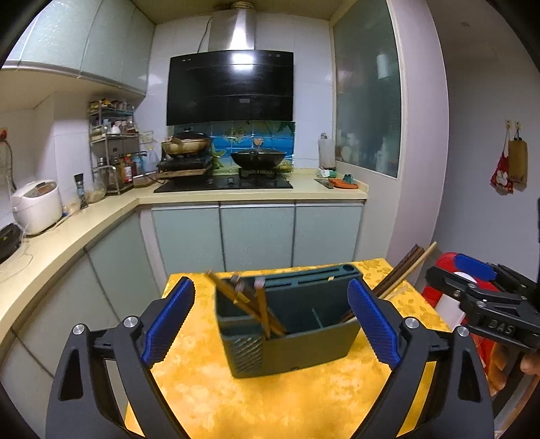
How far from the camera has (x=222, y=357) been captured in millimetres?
311

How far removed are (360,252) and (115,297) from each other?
124.8 cm

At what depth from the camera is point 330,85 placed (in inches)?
49.56

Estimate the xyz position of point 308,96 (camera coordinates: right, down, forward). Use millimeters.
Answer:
(281, -923, 1288)

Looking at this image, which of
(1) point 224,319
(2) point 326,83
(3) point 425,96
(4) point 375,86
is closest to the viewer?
(1) point 224,319

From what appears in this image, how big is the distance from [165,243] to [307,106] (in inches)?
51.21

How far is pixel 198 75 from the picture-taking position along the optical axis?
1.046m

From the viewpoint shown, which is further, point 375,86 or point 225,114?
point 225,114

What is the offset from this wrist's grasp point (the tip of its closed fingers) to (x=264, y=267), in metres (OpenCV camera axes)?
(-0.029, 0.203, 0.996)

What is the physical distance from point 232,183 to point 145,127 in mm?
887

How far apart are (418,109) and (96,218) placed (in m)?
1.400

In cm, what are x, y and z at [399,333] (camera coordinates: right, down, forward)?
(5.5, 4.6, 6.7)

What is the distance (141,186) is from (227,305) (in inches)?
46.41

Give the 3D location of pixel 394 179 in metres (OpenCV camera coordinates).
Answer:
(0.541, -0.195, 0.769)

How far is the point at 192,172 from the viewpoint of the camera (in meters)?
1.000

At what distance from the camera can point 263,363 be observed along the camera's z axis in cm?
26.0

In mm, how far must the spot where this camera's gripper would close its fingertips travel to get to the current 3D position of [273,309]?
163

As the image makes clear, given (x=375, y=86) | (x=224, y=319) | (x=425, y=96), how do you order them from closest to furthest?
(x=224, y=319) < (x=425, y=96) < (x=375, y=86)

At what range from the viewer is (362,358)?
0.296m

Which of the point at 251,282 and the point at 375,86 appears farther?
the point at 375,86

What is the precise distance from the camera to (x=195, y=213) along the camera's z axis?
968 millimetres

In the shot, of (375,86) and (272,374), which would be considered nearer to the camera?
(272,374)

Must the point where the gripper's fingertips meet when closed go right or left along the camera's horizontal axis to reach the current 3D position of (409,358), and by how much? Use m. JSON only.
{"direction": "right", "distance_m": 0.052}

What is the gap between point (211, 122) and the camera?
1.300 meters

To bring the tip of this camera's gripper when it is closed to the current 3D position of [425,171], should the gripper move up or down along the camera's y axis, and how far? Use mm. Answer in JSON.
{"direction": "up", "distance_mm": 268}

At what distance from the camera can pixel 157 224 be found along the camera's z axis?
969 millimetres

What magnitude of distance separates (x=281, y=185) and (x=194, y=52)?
1.191m
